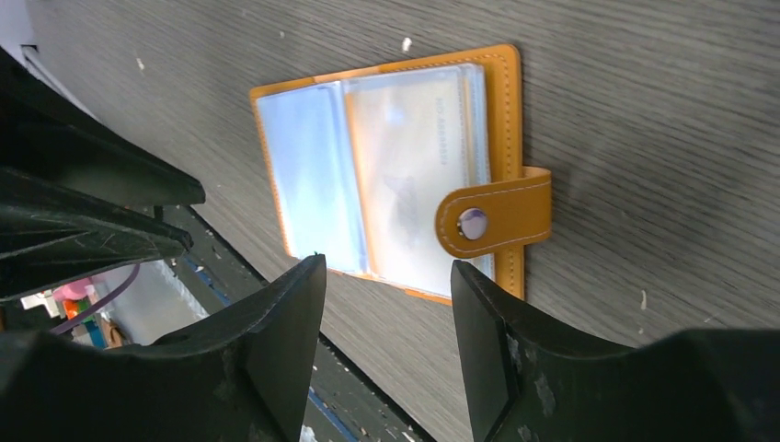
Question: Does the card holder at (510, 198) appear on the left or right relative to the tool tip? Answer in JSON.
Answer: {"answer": "right"}

